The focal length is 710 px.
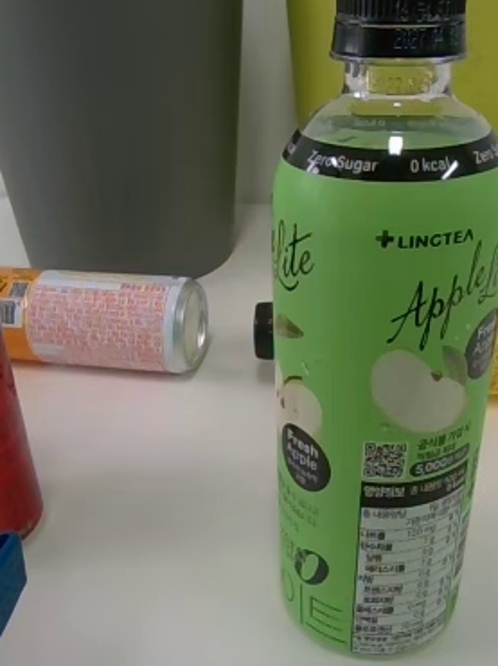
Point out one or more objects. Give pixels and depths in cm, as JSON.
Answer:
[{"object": "bright green black-capped bottle", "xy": [378, 375], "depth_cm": 17.5}, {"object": "gray bin", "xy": [96, 78], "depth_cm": 41.0}]

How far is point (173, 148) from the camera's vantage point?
448 mm

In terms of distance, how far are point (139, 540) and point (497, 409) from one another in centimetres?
19.0

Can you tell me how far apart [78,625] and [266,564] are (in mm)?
73

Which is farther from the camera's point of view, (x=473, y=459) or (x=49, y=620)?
(x=49, y=620)

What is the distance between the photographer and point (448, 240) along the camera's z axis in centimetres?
15.9

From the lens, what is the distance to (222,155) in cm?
48.6

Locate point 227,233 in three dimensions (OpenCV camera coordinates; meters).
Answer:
(-0.016, -0.074, 0.528)

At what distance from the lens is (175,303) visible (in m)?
0.369

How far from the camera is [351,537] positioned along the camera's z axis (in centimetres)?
20.4

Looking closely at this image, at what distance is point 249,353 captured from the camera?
16.30 inches

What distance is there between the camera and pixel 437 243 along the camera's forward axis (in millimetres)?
158

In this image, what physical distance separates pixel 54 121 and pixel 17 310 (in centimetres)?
12.2

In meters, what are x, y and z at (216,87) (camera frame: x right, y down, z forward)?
(-0.020, -0.157, 0.453)

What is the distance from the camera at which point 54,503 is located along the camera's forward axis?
12.19 inches

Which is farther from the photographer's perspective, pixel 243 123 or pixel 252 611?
pixel 243 123

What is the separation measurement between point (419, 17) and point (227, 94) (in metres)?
0.336

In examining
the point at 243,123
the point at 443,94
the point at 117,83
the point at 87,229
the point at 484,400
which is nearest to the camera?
the point at 443,94
